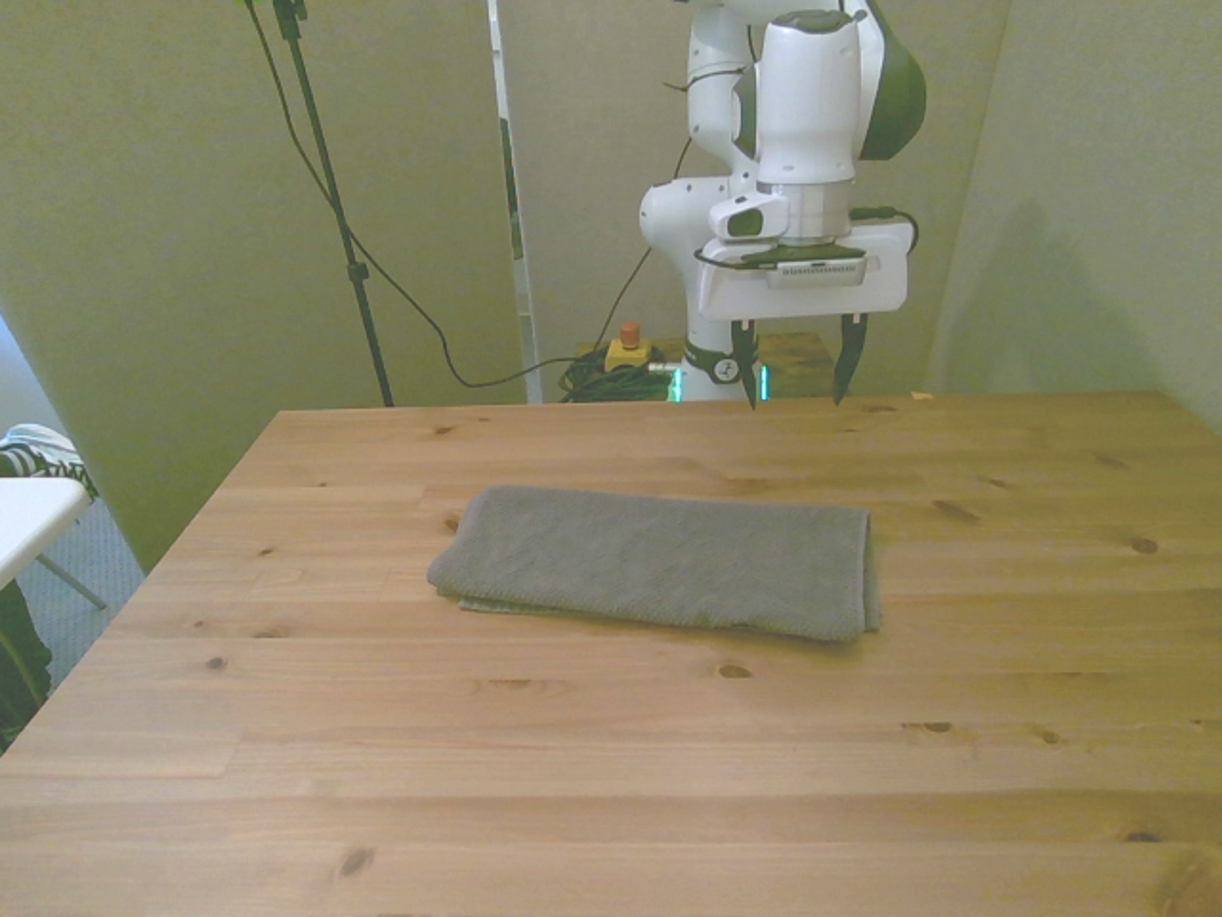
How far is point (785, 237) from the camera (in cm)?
66.8
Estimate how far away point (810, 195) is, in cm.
64.7
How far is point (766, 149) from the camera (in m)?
0.659
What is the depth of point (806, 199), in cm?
64.9
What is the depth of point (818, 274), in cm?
70.6
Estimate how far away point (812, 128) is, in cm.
62.2
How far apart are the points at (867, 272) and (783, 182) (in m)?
0.123
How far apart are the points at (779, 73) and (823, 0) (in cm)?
23.9
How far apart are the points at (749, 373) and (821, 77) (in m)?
0.270
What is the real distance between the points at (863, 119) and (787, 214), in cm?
13.4
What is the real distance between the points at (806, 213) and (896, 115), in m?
0.143
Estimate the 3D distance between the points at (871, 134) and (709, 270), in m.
0.200
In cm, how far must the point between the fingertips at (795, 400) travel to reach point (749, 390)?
5.4
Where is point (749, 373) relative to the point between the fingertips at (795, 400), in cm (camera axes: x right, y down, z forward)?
-5.2, -2.5, -2.5
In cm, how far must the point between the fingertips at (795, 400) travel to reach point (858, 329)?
9.5
